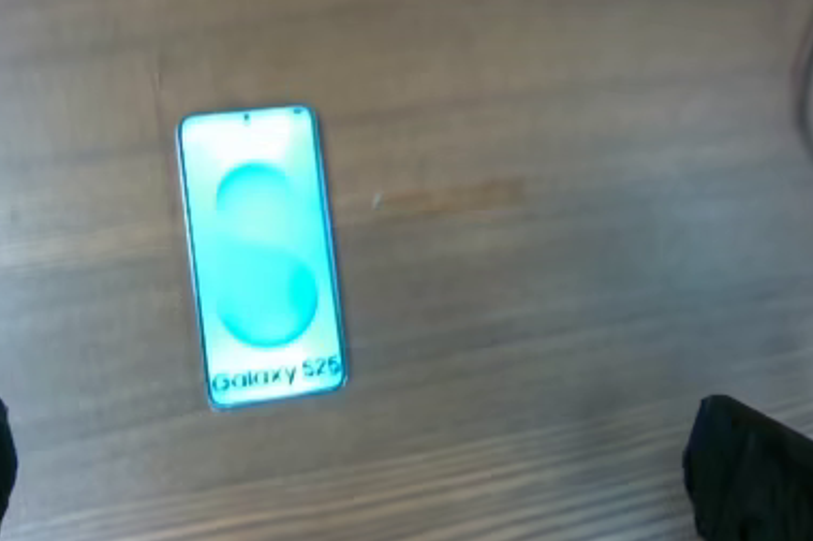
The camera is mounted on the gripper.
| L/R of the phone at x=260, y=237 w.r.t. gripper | Left. |
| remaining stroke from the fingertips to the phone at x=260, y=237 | 23.3 cm. |
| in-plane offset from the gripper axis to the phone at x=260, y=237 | 4.8 cm to the left and 10.5 cm down. |
